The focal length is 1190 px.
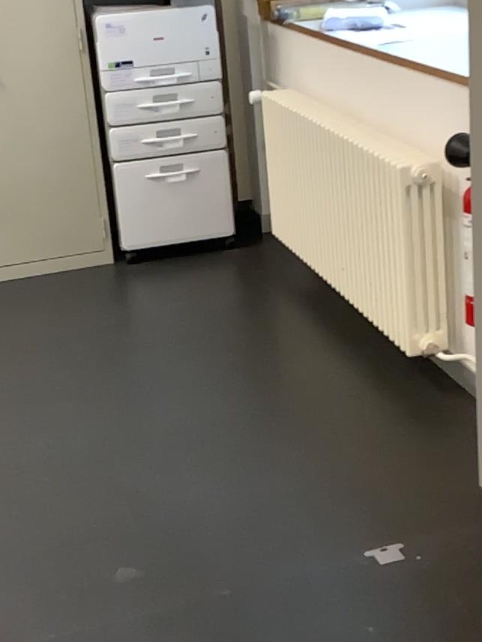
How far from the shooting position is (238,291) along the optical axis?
457cm

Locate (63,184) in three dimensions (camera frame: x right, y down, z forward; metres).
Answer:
(-0.73, -0.56, 4.95)

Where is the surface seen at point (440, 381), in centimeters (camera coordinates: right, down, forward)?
(61, 19, 368)

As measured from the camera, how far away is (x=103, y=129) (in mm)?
4819

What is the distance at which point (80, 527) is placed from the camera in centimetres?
304

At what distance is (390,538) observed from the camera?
2.86 meters

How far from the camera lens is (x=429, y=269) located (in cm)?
343

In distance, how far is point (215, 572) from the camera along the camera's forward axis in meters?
2.79

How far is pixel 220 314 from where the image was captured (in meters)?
4.36

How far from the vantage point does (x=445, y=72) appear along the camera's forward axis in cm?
369

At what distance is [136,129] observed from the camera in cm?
486
